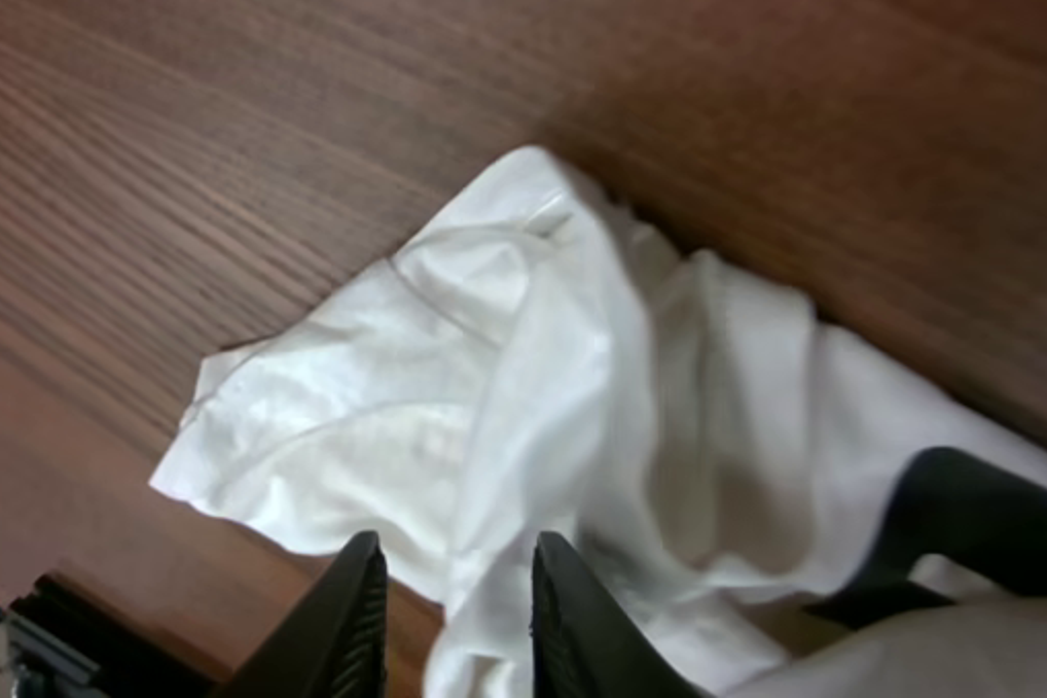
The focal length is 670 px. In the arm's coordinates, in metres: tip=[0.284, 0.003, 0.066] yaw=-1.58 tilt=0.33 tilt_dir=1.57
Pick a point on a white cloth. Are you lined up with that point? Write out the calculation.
White cloth: pixel (552, 377)
Going straight down, the gripper lands at: (529, 412)
Error right in the picture ≈ 0.003 m
Error up in the picture ≈ 0.007 m
Picture right, in the arm's axes = (cos(yaw), sin(yaw)) = (cos(-1.58), sin(-1.58)) = (-0.009, -1.000)
Picture up, in the arm's axes = (-sin(yaw), cos(yaw)) = (1.000, -0.009)
Move = error right · picture right + error up · picture up = 0.003 · (-0.009, -1.000) + 0.007 · (1.000, -0.009) = (0.007, -0.003) m
Goal = tip + move = (0.284, 0.003) + (0.007, -0.003) = (0.291, 0.000) m
Distance to move = √(0.007² + (-0.003)²) = 0.008 m
Lined up (within 0.02 m)? 0.008 < 0.02, so yes
